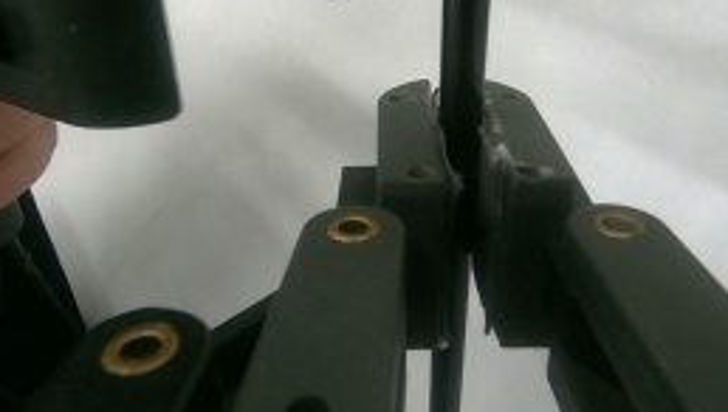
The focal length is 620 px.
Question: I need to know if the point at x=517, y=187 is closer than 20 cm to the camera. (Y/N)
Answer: Y

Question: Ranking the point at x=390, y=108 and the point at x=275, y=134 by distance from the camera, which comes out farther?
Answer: point at x=275, y=134

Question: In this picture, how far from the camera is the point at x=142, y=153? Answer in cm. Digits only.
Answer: 33.8

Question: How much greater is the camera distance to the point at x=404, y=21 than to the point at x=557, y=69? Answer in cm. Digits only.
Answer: 5.2

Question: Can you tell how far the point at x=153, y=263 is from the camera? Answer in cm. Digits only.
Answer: 29.2

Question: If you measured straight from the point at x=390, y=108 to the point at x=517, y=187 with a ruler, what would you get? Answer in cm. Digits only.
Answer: 3.3

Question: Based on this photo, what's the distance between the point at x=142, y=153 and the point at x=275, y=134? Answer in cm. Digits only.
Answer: 11.5

